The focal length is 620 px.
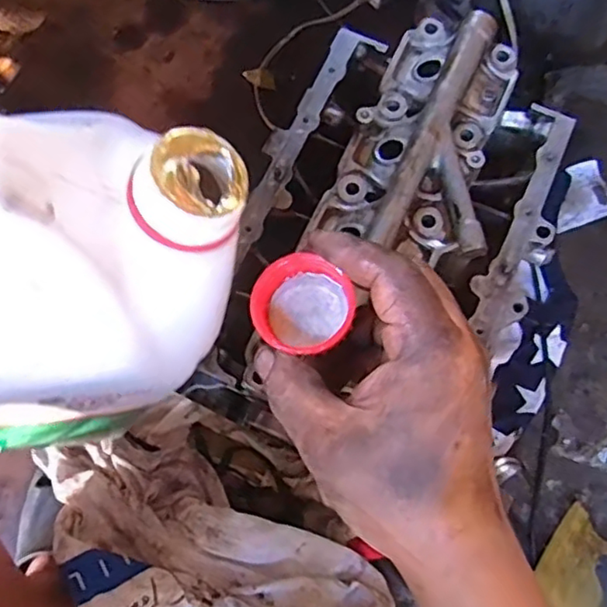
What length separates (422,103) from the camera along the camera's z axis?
512mm

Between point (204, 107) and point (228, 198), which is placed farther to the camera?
point (204, 107)

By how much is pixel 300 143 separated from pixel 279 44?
14.01 inches

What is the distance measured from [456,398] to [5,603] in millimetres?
555

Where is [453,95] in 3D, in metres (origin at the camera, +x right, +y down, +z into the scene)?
(0.120, -0.167, 0.495)

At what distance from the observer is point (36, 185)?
0.201m

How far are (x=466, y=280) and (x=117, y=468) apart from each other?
40.6 cm

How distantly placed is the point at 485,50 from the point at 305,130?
0.170 meters

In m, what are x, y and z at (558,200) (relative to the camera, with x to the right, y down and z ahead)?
(0.331, -0.133, 0.803)

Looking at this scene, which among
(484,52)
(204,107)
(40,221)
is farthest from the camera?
(204,107)

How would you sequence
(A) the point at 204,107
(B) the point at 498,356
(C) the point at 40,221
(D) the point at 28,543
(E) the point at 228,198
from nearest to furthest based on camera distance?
(C) the point at 40,221 → (E) the point at 228,198 → (D) the point at 28,543 → (B) the point at 498,356 → (A) the point at 204,107

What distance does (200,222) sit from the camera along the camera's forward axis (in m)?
0.223

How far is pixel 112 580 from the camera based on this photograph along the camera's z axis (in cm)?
56.6

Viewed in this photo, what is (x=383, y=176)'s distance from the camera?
0.495 metres

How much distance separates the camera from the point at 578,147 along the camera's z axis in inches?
32.67

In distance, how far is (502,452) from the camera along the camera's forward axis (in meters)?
0.727

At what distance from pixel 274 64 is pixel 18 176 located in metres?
0.720

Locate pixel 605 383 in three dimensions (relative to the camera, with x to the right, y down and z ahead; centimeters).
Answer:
(36.7, 9.8, 75.3)

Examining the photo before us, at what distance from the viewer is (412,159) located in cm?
48.0

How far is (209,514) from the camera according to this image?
0.624 m

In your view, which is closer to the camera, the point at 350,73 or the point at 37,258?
the point at 37,258

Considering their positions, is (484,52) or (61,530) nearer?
(484,52)

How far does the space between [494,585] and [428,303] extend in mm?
103
